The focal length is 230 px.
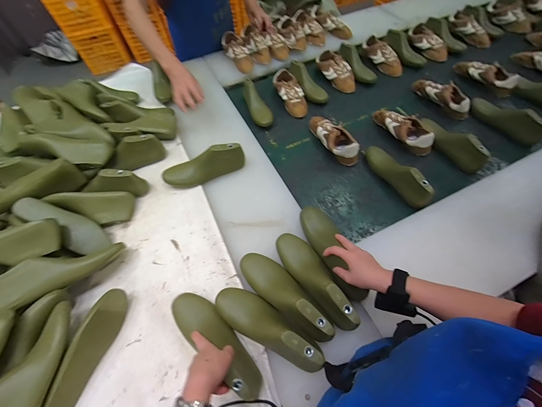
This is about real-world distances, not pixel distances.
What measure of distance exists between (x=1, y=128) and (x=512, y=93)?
1.834 meters

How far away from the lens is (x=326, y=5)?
147.0cm

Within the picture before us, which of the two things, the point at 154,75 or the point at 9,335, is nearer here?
the point at 9,335

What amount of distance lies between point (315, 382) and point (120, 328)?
0.442 meters

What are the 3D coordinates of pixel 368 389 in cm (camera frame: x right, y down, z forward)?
(9.8, 18.6, 23.5)

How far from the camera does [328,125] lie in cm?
81.9

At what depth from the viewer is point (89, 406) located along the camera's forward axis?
0.463 m

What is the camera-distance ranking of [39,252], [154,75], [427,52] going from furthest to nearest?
1. [427,52]
2. [154,75]
3. [39,252]

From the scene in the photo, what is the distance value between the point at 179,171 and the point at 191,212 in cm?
12.6

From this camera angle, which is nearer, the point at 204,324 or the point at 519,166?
the point at 204,324

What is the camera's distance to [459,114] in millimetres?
902

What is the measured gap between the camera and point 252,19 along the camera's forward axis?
42.91 inches

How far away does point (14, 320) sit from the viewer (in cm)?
46.8

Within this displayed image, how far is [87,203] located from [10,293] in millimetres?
238

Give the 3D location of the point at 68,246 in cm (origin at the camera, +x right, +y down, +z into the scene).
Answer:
(-51.2, 11.0, 59.3)

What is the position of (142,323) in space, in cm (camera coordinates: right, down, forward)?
(-29.5, 27.5, 53.7)

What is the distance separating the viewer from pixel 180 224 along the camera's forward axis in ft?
2.152

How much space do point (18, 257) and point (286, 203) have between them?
2.101 feet

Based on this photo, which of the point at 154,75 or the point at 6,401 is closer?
the point at 6,401

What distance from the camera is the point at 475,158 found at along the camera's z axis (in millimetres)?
746

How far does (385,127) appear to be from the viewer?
2.826 ft

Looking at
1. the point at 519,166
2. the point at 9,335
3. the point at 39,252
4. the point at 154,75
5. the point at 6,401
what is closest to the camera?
the point at 6,401

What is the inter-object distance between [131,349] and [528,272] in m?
0.949
